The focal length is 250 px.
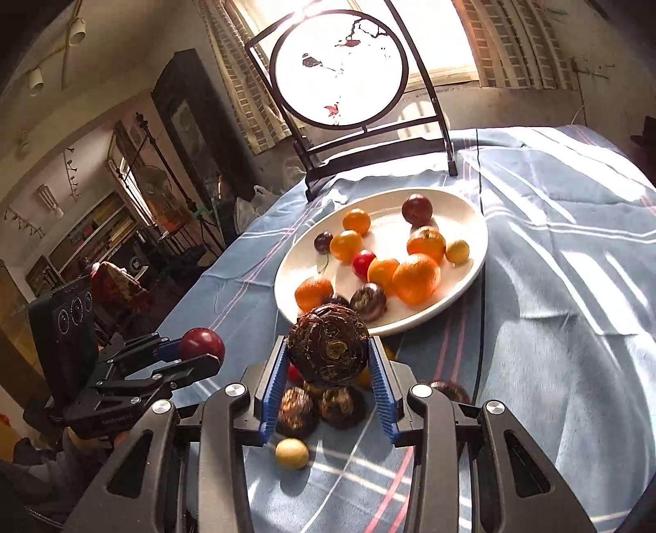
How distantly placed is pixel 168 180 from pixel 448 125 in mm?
2264

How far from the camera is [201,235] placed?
231.9 cm

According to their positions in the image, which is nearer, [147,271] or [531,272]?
[531,272]

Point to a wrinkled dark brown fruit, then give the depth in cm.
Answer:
[327,349], 10.9 cm

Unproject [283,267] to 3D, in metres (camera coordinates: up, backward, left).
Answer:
(0.016, -0.333, 0.061)

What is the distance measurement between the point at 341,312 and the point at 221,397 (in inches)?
2.67

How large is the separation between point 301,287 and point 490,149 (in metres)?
0.51

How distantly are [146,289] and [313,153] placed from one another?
335.9cm

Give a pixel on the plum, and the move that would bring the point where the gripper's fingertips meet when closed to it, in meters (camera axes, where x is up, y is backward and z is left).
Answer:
(202, 343), offset (-0.012, -0.040, 0.097)

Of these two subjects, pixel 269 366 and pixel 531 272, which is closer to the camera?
pixel 269 366

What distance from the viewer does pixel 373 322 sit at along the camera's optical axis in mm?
227

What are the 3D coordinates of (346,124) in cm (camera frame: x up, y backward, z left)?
(34.5, -48.8, -3.7)

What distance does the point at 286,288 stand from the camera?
12.08 inches

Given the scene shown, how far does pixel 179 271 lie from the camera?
284.8cm

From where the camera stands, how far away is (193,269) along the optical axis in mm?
2613

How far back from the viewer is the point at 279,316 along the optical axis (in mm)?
304

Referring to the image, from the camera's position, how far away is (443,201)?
0.970ft

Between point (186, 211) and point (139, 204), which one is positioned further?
point (139, 204)

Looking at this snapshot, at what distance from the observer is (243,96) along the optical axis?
3.352 feet
